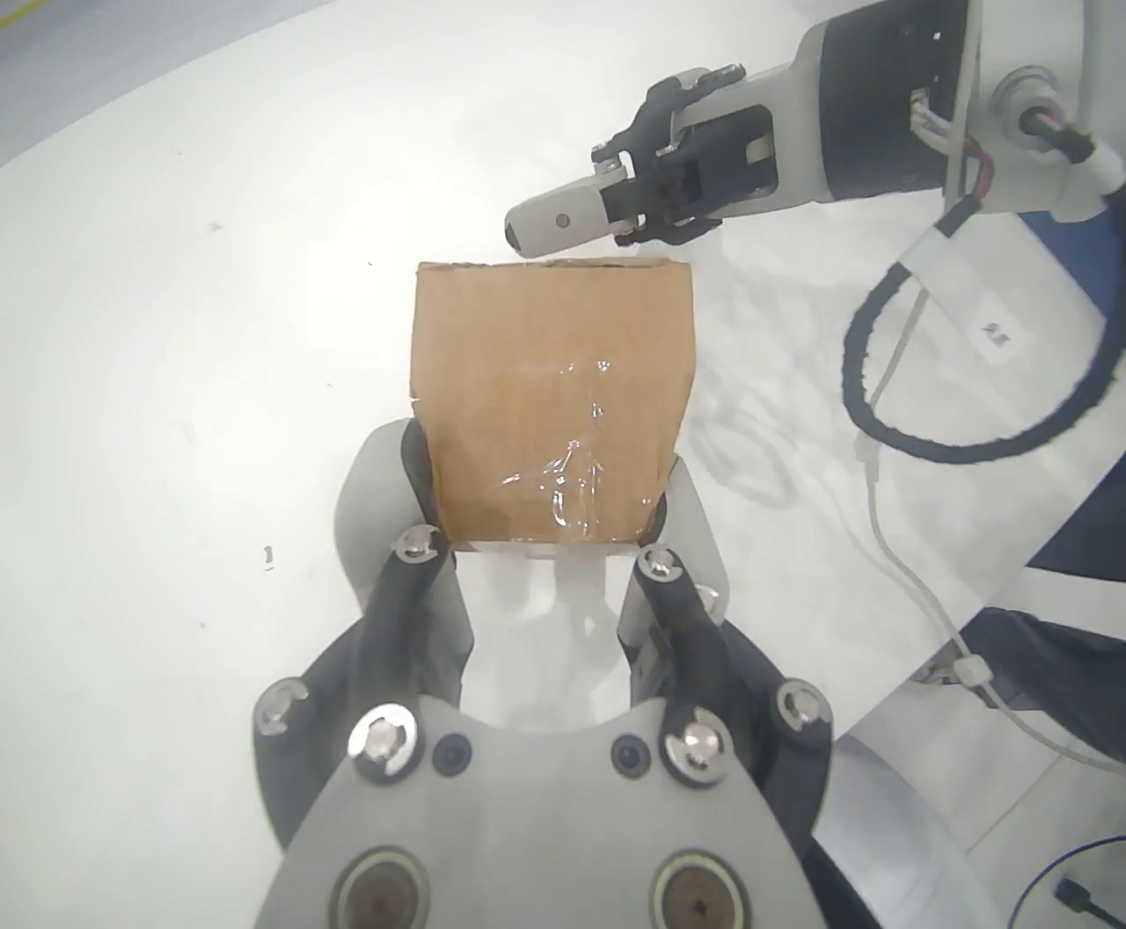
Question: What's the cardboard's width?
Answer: Approx. 3.0 in.

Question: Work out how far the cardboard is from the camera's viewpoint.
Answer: Approx. 4.5 in.

